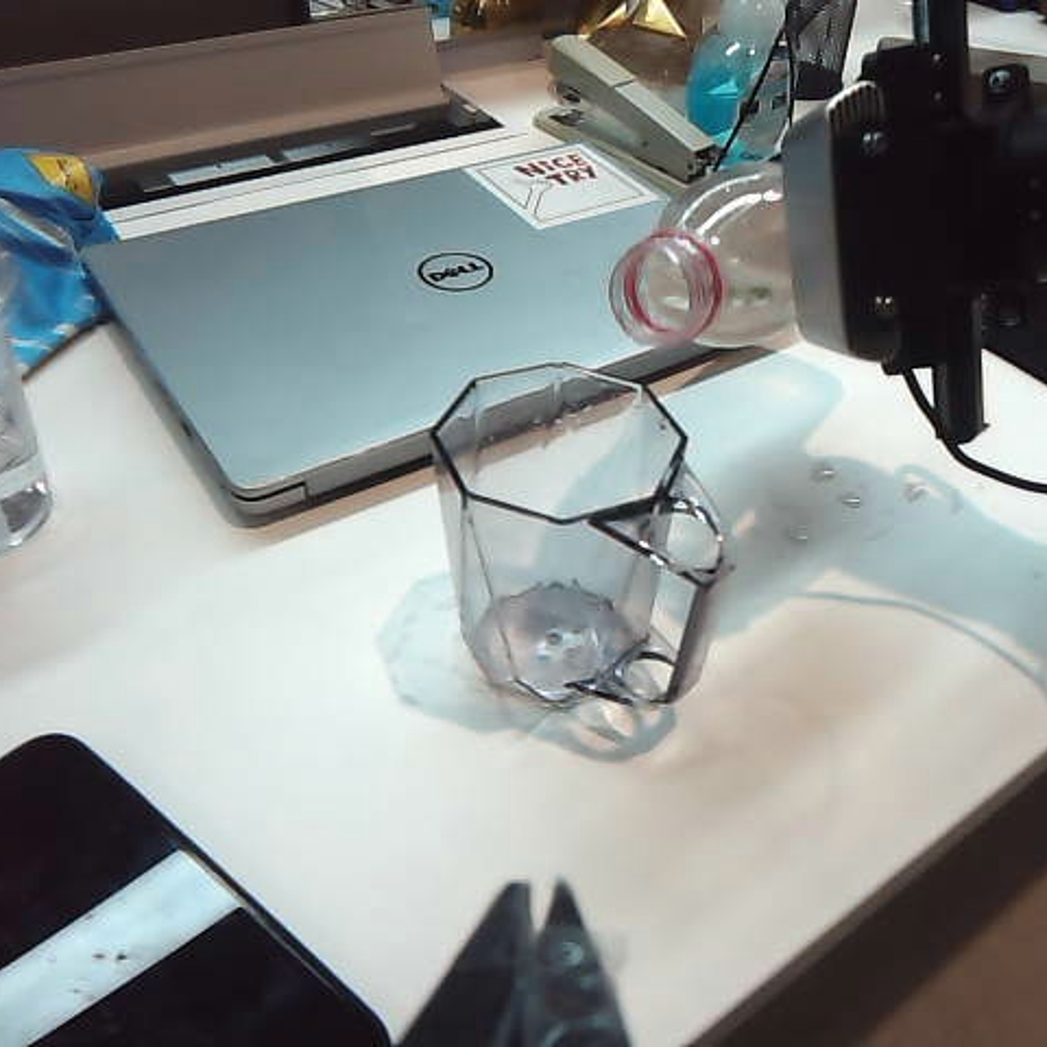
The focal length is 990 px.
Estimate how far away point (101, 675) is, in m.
0.358
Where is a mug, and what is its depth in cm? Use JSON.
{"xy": [572, 537], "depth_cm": 29.3}
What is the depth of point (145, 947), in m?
0.281
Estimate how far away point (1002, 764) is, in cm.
36.0
